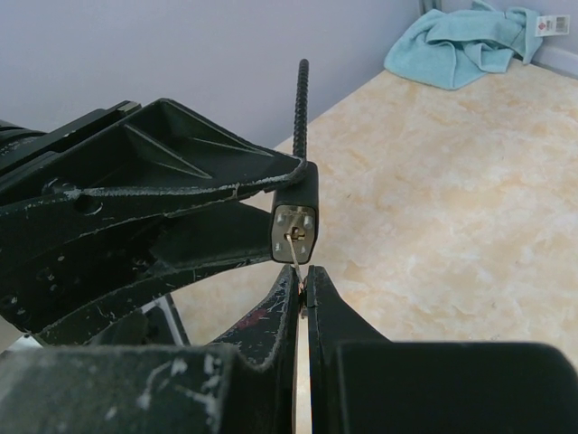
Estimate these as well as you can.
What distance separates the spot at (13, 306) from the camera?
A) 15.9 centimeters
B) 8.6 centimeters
A)
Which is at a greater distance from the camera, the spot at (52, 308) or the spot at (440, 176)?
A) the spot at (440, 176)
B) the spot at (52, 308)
A)
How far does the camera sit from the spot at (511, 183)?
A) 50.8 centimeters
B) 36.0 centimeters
A)
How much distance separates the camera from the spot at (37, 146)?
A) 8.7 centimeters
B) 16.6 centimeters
B)
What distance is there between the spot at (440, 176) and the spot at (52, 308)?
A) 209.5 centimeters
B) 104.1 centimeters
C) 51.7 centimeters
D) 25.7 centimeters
C)
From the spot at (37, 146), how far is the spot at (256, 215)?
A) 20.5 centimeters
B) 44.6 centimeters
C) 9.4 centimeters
C)
